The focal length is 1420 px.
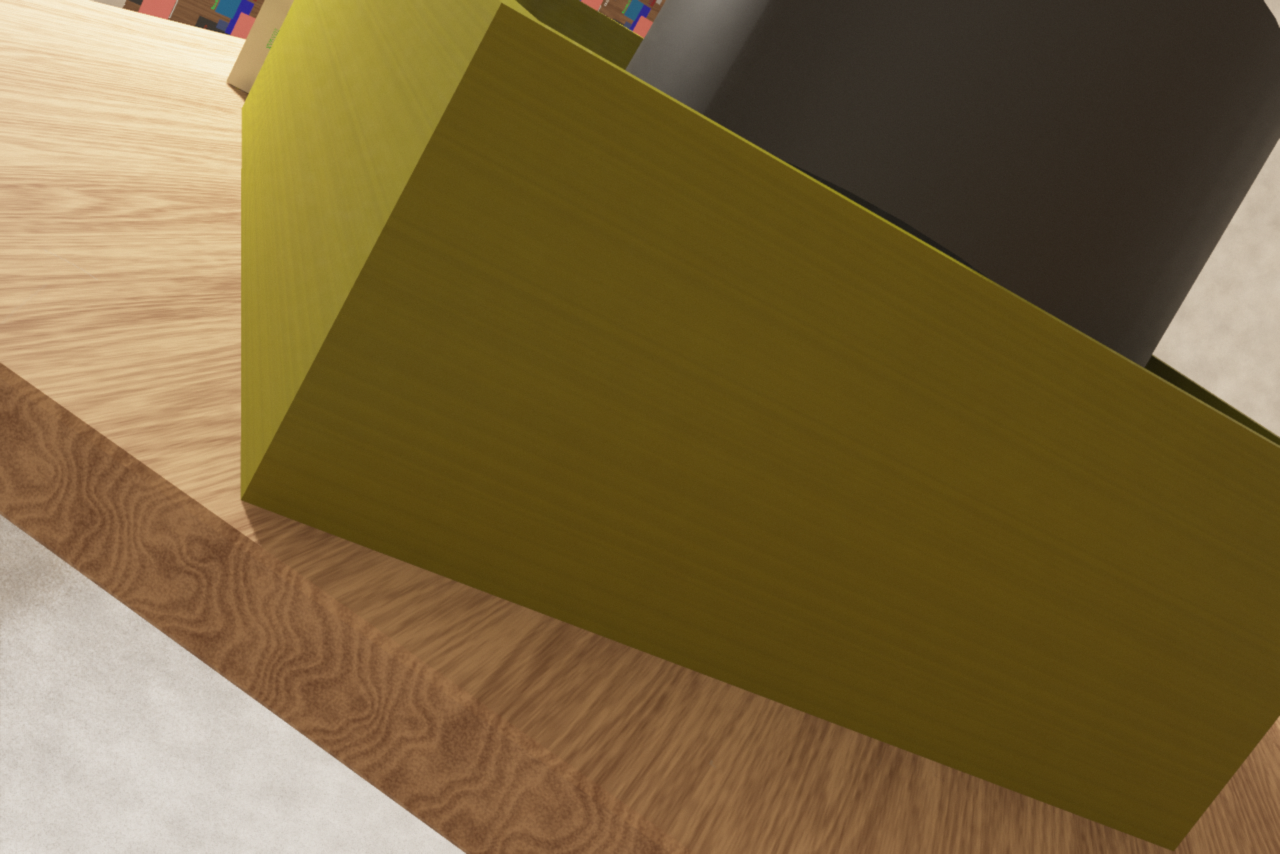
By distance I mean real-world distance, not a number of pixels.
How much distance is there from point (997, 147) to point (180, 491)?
226mm

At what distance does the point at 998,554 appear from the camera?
36.9 centimetres

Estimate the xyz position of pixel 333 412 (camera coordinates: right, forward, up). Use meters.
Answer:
(-0.066, 0.308, 0.003)

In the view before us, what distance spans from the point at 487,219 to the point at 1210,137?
0.226 metres

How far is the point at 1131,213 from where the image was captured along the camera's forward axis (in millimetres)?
396

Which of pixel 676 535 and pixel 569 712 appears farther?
pixel 676 535

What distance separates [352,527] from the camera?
320 millimetres

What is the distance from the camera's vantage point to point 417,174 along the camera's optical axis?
291 mm

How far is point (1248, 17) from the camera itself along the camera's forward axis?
402 millimetres

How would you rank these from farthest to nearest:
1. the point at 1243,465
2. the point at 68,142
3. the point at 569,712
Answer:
the point at 68,142 → the point at 1243,465 → the point at 569,712

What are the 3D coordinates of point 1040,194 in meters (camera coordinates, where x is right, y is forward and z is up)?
(0.108, 0.383, 0.062)

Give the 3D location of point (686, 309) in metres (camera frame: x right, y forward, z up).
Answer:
(0.010, 0.318, 0.026)

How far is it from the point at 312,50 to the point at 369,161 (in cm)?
20.2

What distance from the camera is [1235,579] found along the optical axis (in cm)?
39.3

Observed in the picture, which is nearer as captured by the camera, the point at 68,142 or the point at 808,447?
the point at 808,447

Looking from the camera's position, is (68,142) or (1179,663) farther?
(68,142)

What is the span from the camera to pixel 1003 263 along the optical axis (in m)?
0.381

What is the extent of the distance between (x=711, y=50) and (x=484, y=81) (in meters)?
0.139

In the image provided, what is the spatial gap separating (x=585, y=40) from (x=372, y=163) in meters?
0.369

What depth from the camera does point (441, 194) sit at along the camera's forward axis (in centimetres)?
29.4

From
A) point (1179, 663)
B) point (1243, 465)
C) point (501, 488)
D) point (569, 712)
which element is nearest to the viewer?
point (569, 712)

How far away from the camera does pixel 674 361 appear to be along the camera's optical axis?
0.323 metres

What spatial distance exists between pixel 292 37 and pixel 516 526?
340 mm
